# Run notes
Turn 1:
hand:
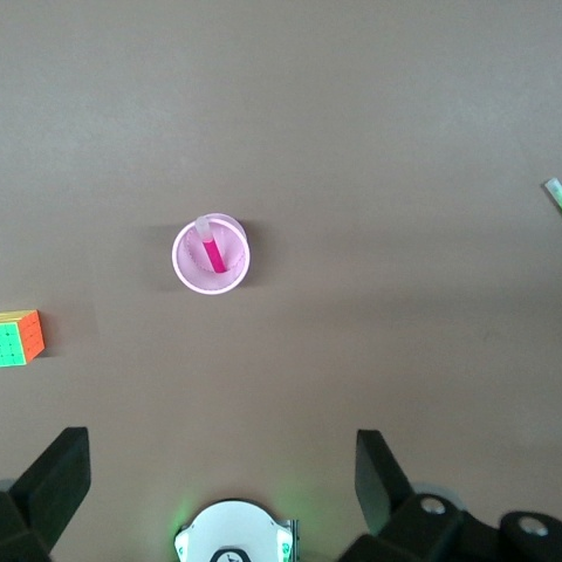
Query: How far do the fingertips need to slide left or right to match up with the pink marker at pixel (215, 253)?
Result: Left by 0.037 m
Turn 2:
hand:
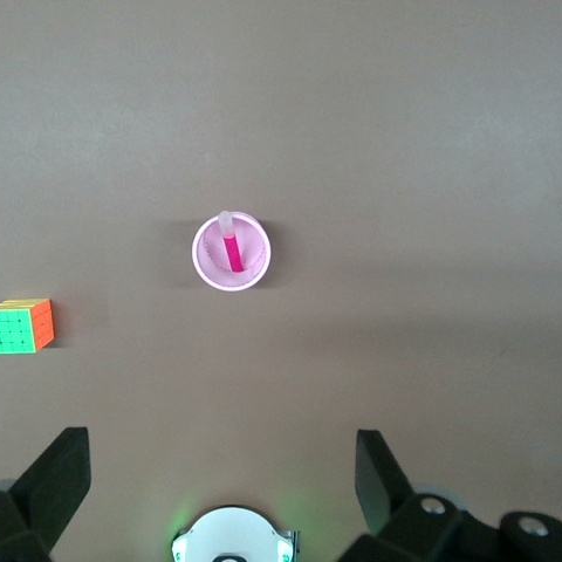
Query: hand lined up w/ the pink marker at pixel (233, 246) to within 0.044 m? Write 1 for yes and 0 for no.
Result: 0
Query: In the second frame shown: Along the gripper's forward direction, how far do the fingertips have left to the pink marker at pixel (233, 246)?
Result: 0.399 m
